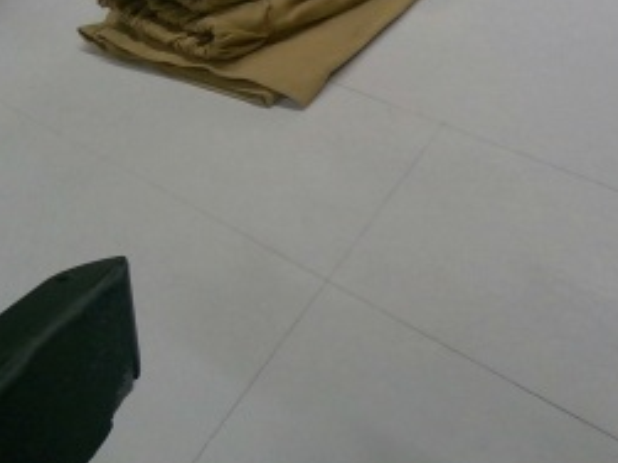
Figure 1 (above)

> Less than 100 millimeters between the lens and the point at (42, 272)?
no
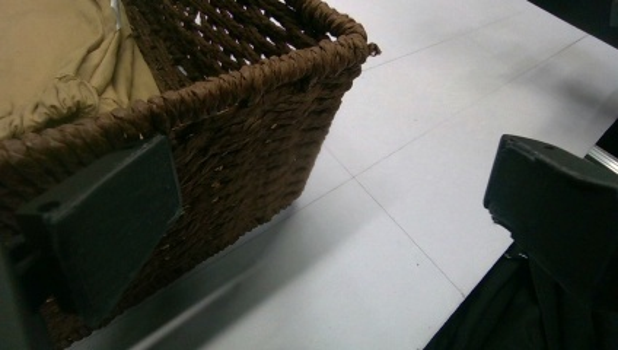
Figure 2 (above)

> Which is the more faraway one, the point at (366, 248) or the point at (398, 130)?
the point at (398, 130)
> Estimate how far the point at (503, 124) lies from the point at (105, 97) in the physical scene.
344 millimeters
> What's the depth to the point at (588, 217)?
62 millimeters
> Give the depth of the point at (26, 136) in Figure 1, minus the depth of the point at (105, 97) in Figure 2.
84 millimeters
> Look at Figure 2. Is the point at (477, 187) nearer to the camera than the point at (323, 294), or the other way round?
the point at (323, 294)
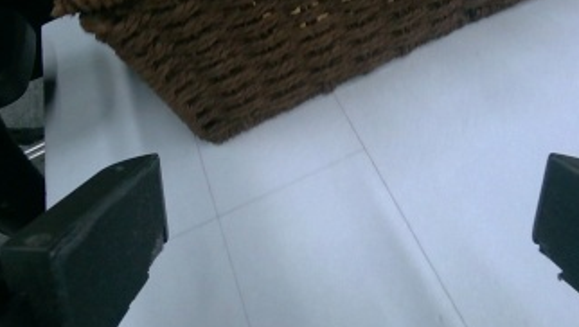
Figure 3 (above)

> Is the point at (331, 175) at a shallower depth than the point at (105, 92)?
yes
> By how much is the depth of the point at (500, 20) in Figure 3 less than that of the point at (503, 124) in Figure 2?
81 millimeters
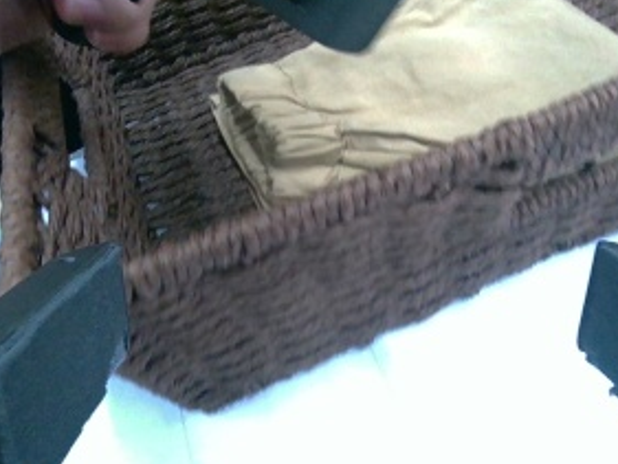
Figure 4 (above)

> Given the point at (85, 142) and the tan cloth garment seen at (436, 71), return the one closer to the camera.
the point at (85, 142)
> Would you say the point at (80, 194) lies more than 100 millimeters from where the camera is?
yes
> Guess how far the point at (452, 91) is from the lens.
273 millimeters
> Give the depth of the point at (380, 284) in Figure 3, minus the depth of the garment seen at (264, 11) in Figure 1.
-80 millimeters
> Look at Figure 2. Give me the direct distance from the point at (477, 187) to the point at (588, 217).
214 millimeters
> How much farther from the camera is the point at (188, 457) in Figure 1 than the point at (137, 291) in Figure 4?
52 millimeters
